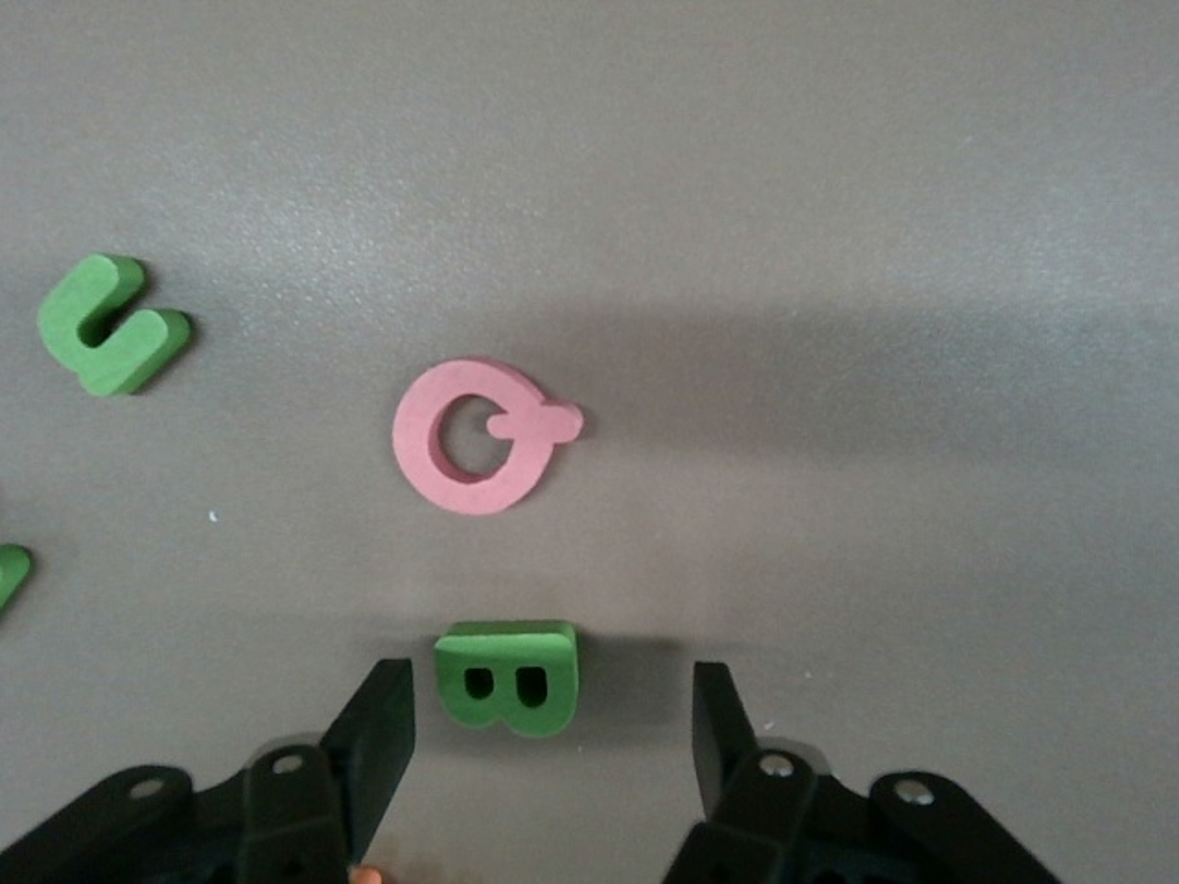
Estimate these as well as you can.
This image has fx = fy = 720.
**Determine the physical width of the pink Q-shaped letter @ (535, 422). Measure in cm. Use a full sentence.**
A gripper closing on the pink Q-shaped letter @ (535, 422) needs an opening of about 3.2 cm.

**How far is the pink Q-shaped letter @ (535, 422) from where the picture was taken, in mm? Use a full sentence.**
The pink Q-shaped letter @ (535, 422) sits 146 mm from the camera.

